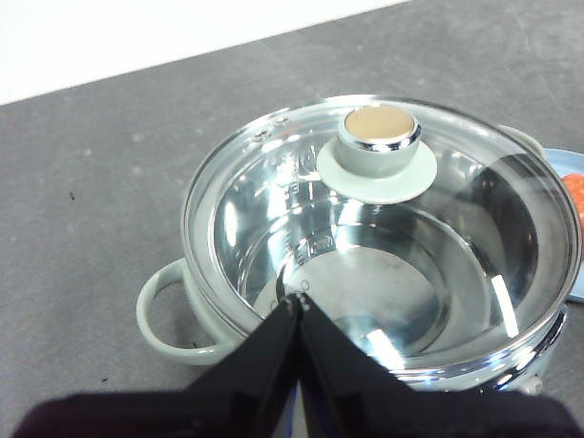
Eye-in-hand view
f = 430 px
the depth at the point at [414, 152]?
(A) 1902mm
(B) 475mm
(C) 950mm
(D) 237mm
(D)
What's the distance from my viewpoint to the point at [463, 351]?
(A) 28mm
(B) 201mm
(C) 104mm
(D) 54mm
(B)
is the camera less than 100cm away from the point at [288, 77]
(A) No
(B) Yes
(B)
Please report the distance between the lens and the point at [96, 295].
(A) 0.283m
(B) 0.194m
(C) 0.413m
(C)
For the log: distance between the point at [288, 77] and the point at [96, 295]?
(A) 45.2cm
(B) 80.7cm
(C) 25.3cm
(A)
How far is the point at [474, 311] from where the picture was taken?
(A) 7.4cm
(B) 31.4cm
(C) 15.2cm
(B)
